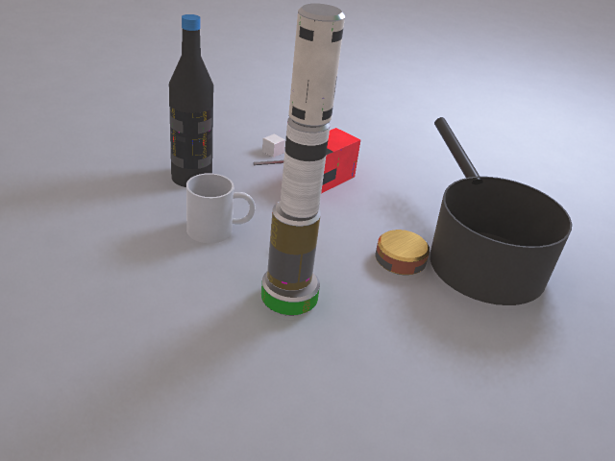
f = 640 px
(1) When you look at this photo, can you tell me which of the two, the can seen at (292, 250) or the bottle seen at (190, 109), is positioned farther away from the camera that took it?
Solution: the bottle
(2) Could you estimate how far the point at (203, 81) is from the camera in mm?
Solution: approximately 1071 mm
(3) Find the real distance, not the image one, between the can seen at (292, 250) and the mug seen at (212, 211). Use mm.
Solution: approximately 201 mm
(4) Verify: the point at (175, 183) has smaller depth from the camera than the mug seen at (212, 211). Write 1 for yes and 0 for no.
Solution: 0
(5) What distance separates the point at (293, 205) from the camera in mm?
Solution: approximately 830 mm
